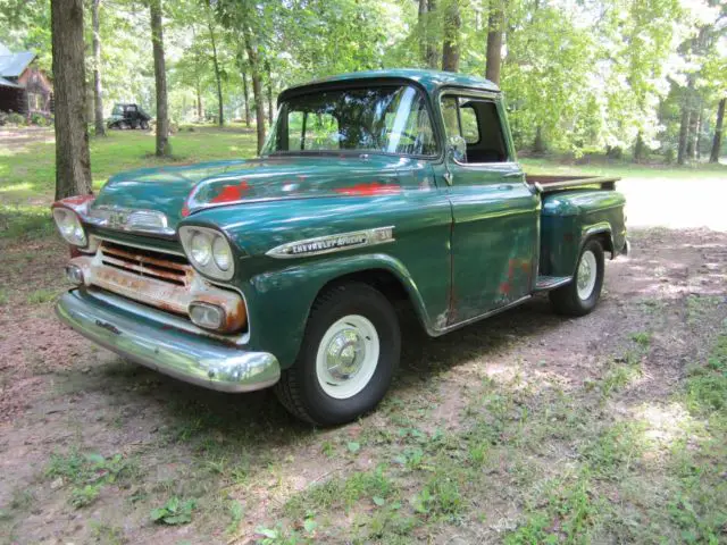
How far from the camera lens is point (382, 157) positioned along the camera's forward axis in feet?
11.9

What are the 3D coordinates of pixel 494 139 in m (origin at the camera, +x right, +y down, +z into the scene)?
(1.05, -1.06, 4.52)

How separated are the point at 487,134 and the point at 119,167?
1386 centimetres

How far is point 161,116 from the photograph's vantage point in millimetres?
18094

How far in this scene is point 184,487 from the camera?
2658 millimetres

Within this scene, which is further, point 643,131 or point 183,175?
point 643,131

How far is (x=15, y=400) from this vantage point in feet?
11.7

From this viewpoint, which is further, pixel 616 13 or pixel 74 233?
pixel 616 13

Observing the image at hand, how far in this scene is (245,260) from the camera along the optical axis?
8.41ft

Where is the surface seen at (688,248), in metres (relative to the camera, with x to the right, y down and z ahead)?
(4.85, -0.36, 8.45)

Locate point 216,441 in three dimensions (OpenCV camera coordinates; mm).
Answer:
(-793, 909, 3053)

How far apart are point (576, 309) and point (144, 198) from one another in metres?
3.90

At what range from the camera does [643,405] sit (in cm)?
348

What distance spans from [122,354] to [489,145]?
10.2 ft

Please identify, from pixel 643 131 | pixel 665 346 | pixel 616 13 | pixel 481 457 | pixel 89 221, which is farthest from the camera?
pixel 643 131

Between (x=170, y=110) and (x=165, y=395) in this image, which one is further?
(x=170, y=110)

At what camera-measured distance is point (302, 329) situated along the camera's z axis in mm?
2787

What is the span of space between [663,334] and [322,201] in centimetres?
331

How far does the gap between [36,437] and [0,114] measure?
33.7 m

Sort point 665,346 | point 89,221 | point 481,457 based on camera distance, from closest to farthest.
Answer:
point 481,457
point 89,221
point 665,346

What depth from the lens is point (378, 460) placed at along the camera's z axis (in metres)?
2.90

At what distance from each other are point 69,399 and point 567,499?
2.97m

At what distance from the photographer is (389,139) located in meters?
3.70
